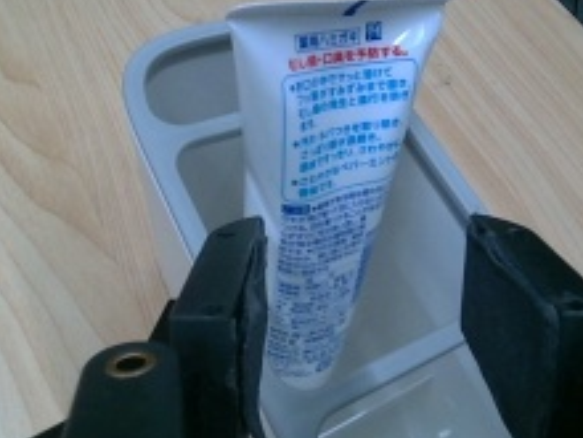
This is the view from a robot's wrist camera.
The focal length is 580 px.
What's the depth of the point at 43,303 in this frame? Give it in cm.
24 cm.
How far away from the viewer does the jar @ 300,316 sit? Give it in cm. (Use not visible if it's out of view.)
not visible
